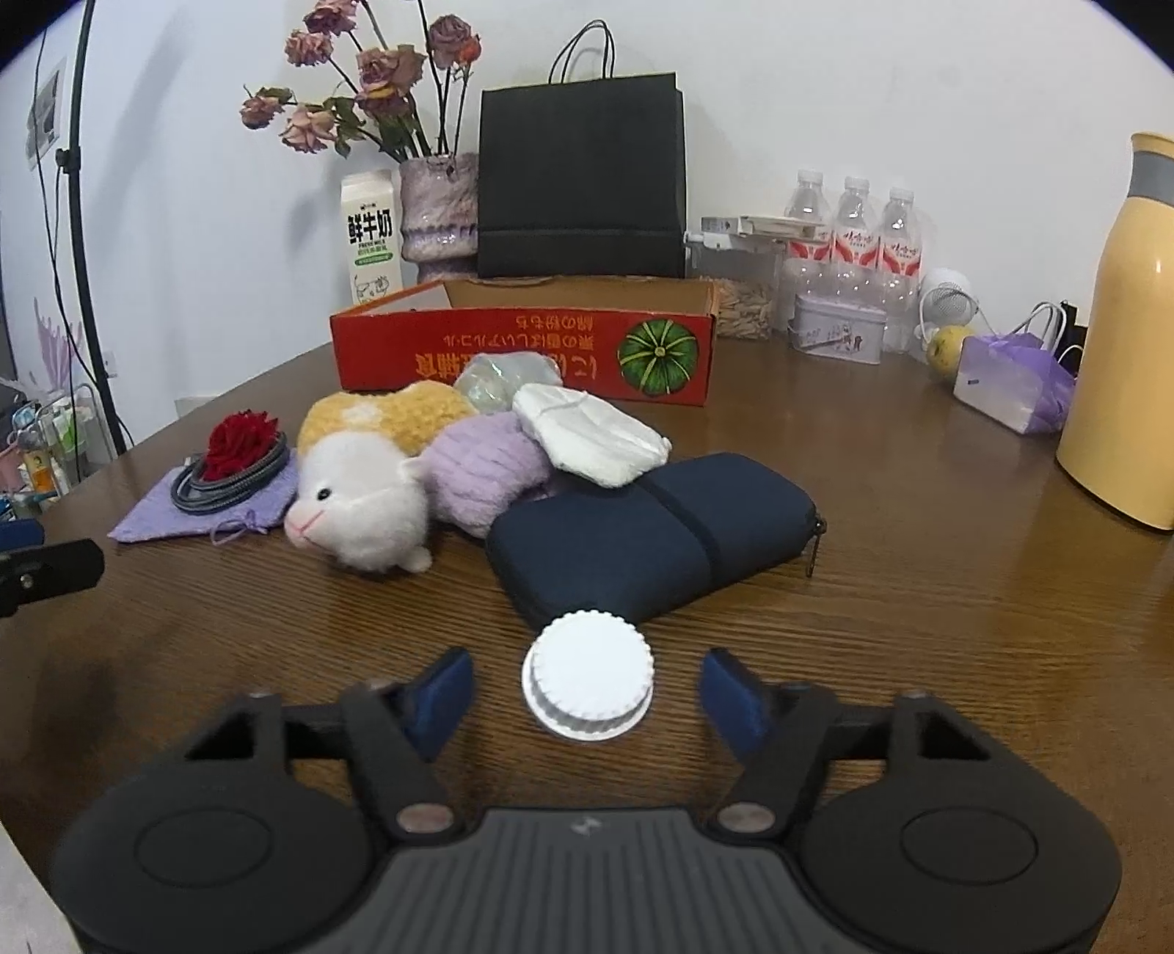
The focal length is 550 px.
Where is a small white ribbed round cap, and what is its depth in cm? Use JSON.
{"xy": [589, 674], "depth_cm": 15.3}
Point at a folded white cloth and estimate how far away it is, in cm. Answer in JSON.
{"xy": [588, 437], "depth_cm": 22.8}
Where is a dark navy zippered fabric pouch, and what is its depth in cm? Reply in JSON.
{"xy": [654, 536], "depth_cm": 20.2}
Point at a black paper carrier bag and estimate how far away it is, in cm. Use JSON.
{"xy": [580, 177], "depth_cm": 54.2}
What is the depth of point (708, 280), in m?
0.58
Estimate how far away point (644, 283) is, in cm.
55.3
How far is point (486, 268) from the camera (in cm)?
63.0
